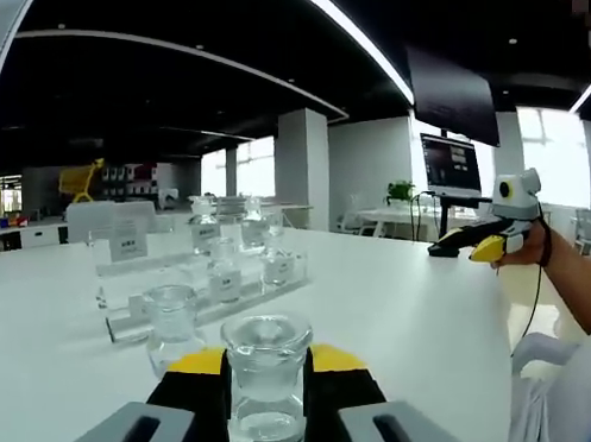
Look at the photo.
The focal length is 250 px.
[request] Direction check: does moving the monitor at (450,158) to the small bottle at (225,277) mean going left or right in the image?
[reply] left
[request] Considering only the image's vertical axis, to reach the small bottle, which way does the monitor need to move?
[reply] down
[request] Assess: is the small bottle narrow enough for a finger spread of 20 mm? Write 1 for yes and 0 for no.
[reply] 0
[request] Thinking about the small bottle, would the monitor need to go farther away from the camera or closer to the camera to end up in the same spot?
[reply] closer
